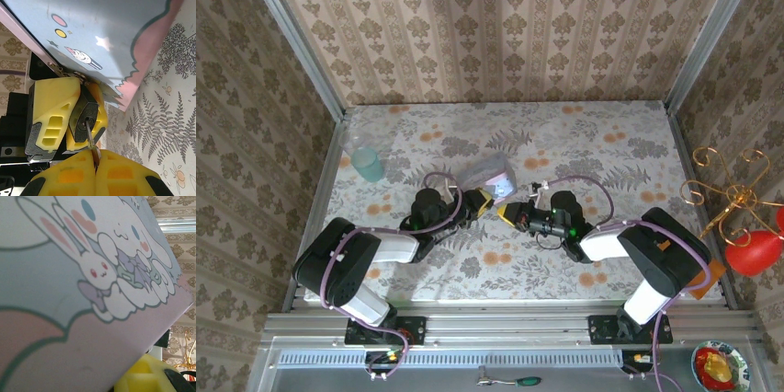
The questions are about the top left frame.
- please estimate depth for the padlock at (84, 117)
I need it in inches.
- 4.3in.
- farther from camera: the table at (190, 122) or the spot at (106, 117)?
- The table at (190, 122).
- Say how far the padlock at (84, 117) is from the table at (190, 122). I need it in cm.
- 12.3cm.
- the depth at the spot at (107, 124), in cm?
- 13.0cm.
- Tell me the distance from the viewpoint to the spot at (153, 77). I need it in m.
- 0.232m.
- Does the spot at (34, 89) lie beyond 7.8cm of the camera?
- Yep.
